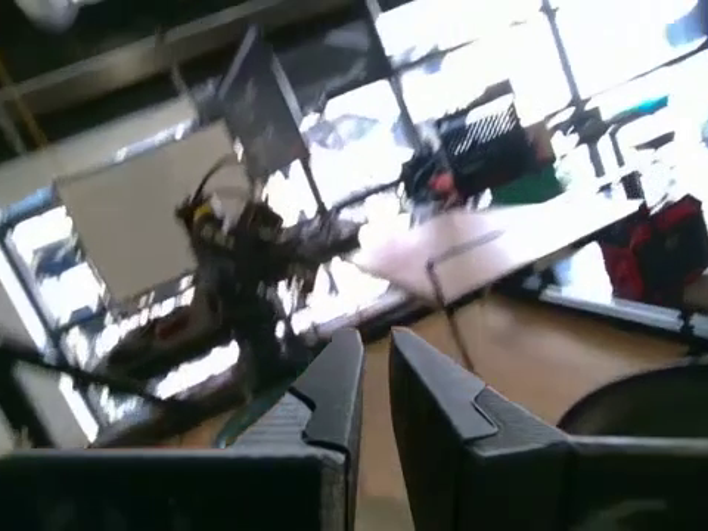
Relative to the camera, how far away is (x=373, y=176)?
10.075 feet

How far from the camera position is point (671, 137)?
3.199 meters

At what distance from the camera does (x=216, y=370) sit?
0.782 m

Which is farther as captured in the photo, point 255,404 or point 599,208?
point 255,404

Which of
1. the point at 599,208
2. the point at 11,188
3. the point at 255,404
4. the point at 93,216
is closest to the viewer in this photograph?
the point at 599,208

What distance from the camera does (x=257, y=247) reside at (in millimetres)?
585

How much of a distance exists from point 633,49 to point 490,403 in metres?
3.924

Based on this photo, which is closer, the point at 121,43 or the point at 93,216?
the point at 93,216

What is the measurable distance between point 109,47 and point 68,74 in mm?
279

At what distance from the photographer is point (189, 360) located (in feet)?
3.507

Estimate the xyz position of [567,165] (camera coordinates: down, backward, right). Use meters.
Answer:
(-0.581, -2.853, 1.239)

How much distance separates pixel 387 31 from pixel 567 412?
3.014m

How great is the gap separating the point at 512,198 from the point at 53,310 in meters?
2.720

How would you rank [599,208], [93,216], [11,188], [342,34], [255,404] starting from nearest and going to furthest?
[599,208], [255,404], [93,216], [11,188], [342,34]

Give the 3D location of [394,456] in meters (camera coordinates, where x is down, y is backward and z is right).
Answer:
(0.185, -0.464, 0.039)

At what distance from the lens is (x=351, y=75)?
3038 mm

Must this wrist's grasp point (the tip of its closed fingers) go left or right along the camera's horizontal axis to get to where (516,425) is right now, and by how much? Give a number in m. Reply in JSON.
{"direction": "right", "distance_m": 0.017}

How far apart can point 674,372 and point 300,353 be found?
1.700 ft

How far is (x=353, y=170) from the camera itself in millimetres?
3031

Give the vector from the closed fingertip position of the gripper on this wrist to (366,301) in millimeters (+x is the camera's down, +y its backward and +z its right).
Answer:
(54, -866, 19)

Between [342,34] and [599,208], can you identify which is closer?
[599,208]

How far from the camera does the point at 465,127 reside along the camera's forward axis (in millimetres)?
2650

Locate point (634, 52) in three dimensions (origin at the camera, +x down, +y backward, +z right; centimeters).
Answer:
(-140.9, -323.9, 185.1)

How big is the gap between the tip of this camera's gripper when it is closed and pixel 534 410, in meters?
0.395

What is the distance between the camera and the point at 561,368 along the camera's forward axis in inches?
19.84

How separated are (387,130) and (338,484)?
10.335 feet

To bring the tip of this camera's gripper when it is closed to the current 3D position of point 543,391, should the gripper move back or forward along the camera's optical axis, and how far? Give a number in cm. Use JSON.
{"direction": "forward", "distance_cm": 36.7}
